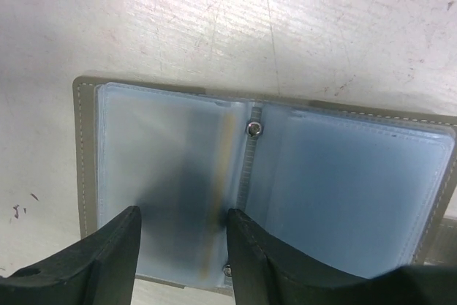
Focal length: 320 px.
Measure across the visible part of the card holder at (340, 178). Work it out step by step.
True size ~ 16.8 cm
Edges: (77, 175), (442, 214)
Size in the image = sqrt((442 - 77)**2 + (214 - 175)**2) = 367 px
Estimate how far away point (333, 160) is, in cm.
12.6
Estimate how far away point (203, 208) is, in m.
0.15
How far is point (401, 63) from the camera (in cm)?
12.1
